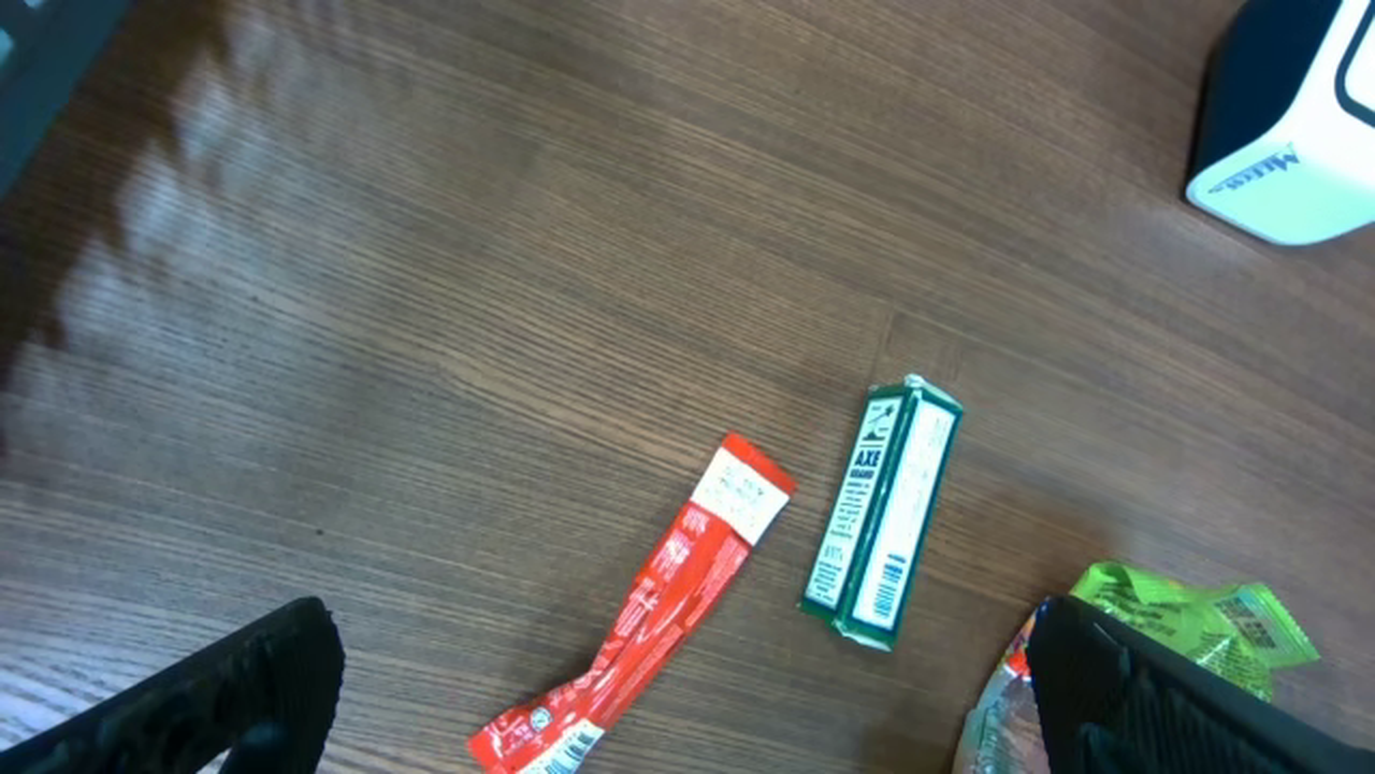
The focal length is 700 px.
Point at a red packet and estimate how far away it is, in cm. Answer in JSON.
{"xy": [542, 734], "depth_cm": 23.8}
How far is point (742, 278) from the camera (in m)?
0.287
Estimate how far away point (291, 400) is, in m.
0.237
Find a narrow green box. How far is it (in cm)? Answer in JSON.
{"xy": [894, 471], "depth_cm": 26.1}
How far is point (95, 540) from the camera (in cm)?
21.8
